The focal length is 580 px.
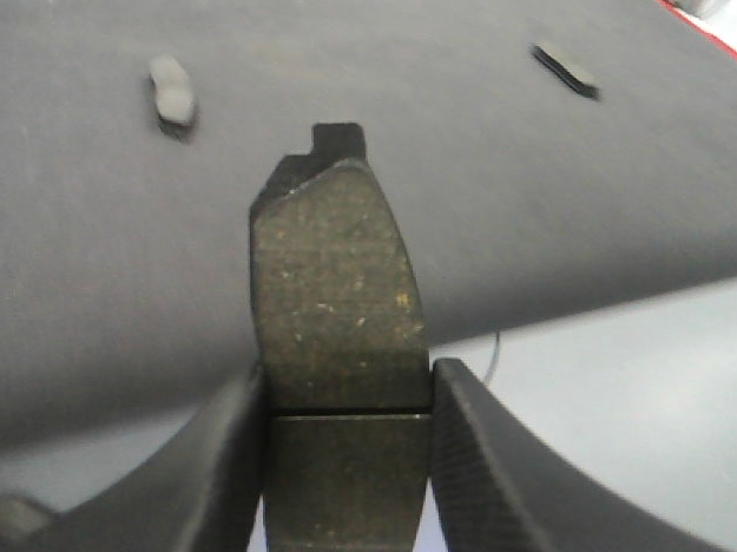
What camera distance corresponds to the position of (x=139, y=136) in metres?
0.490

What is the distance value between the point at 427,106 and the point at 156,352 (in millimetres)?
378

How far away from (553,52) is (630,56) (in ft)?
0.459

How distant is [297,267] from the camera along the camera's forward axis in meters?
0.117

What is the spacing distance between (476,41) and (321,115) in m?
0.284

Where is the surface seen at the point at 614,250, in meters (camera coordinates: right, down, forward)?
(0.218, -0.023, 0.525)

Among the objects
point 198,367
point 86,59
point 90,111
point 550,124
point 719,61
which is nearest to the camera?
point 198,367

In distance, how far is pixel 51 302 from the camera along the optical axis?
384 mm

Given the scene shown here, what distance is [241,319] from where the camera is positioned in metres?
0.412

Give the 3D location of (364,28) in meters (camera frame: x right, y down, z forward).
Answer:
(-0.005, -0.298, 0.694)

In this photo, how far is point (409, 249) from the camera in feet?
1.552

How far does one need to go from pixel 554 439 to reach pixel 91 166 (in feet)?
3.434

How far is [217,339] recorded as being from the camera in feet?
1.314

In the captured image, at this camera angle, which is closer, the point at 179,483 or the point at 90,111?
the point at 179,483

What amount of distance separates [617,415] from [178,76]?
1.138 metres

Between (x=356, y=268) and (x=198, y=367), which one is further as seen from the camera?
(x=198, y=367)

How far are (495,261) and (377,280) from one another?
0.385 metres

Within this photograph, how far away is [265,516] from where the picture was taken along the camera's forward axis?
0.395 feet

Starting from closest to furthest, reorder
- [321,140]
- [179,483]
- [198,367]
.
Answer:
[179,483]
[321,140]
[198,367]

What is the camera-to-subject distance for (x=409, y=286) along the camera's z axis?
0.387 ft

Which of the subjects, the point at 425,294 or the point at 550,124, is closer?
the point at 425,294

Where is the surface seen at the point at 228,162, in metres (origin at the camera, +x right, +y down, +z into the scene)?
(-0.121, -0.098, 0.493)

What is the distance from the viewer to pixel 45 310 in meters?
0.380
